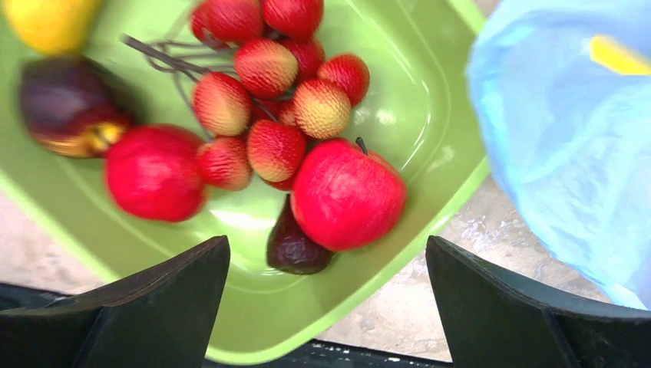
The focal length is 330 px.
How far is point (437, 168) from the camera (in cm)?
22.6
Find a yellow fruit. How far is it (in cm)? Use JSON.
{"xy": [51, 23], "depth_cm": 24.1}
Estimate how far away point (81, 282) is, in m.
0.318
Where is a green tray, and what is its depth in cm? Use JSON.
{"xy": [410, 36], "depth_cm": 23.4}
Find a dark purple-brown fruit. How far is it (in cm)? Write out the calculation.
Position in the image: (73, 96)
Edge pixels: (77, 56), (77, 156)
Apparent size = 156 − 56 = 100 px
True size ≈ 6.9 cm
Depth = focal length × true size ÷ apparent size = 330 × 6.9 ÷ 100 = 22.8 cm
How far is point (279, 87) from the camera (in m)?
0.209
